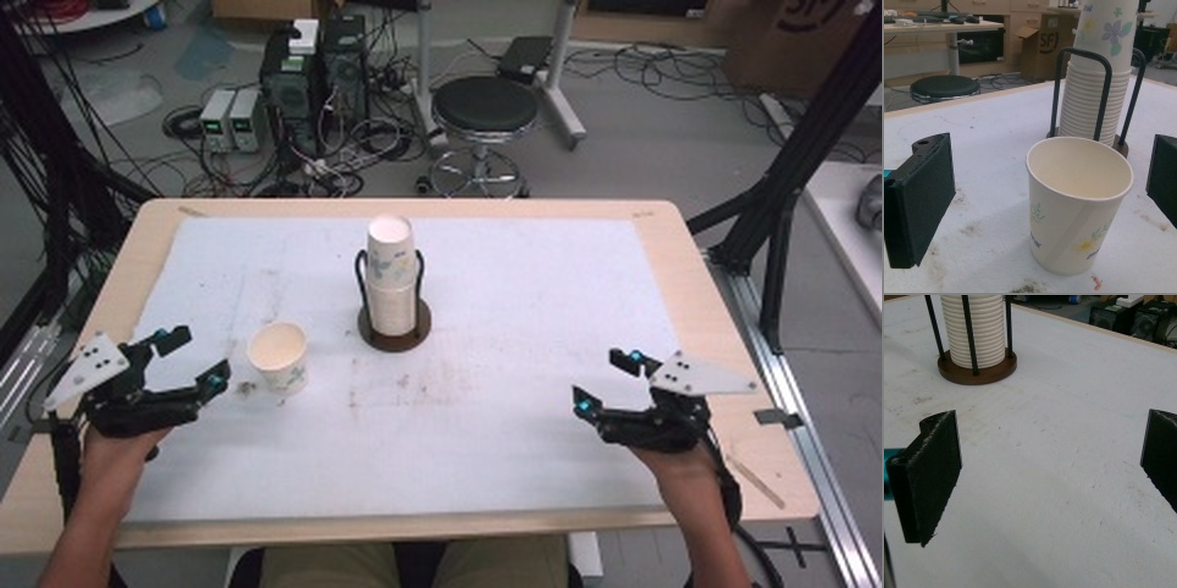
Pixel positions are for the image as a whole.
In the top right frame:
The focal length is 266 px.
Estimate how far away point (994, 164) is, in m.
0.309
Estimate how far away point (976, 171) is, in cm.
29.3
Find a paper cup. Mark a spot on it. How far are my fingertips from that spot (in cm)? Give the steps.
Where the fingertips would meet: pixel (1051, 160), depth ≈ 11.2 cm
Paper cup: pixel (1079, 204), depth ≈ 14.4 cm
Ahead = object depth - fingertip depth = 14.4 - 11.2 = 3.2 cm
Right of the fingertips ≈ 1.9 cm
Down from the fingertips ≈ 2.6 cm
Straight-line distance = sqrt(ahead^2 + right^2 + down^2) = sqrt(3.2^2 + 1.9^2 + 2.6^2) = 4.5 cm
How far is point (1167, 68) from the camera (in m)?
3.794
